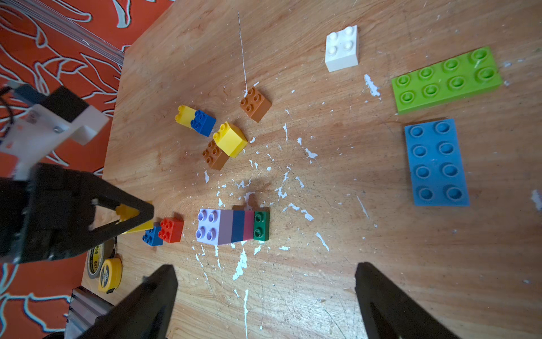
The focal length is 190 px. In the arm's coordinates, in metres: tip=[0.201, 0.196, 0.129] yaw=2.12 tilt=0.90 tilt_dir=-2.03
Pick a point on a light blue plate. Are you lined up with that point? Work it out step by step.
Light blue plate: at (435, 162)
Where the gripper would land if lowered straight down: (332, 247)
Offset right in the picture ~ 0.090 m
Offset up in the picture ~ 0.066 m
Picture right, in the arm's axes = (cos(yaw), sin(yaw)) = (cos(2.12), sin(2.12)) = (-0.522, 0.853)
Picture up, in the arm's axes = (-sin(yaw), cos(yaw)) = (-0.853, -0.522)
Move = offset right * picture right + offset up * picture up = 0.090 * (-0.522, 0.853) + 0.066 * (-0.853, -0.522) = (-0.103, 0.042) m
New position = tip + move = (0.201, 0.196) + (-0.103, 0.042) = (0.098, 0.238) m
Distance to move = sqrt((-0.103)**2 + 0.042**2) = 0.111 m
Lined up (within 0.02 m)? 0.111 >= 0.02, so no
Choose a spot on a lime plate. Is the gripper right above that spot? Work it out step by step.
Lime plate: at (445, 79)
Where the gripper would land if lowered straight down: (332, 247)
Offset right in the picture ~ 0.107 m
Offset up in the picture ~ 0.130 m
Picture right, in the arm's axes = (cos(yaw), sin(yaw)) = (cos(2.12), sin(2.12)) = (-0.522, 0.853)
Picture up, in the arm's axes = (-sin(yaw), cos(yaw)) = (-0.853, -0.522)
Move = offset right * picture right + offset up * picture up = 0.107 * (-0.522, 0.853) + 0.130 * (-0.853, -0.522) = (-0.167, 0.023) m
New position = tip + move = (0.201, 0.196) + (-0.167, 0.023) = (0.034, 0.219) m
Distance to move = sqrt((-0.167)**2 + 0.023**2) = 0.169 m
Lined up (within 0.02 m)? 0.169 >= 0.02, so no
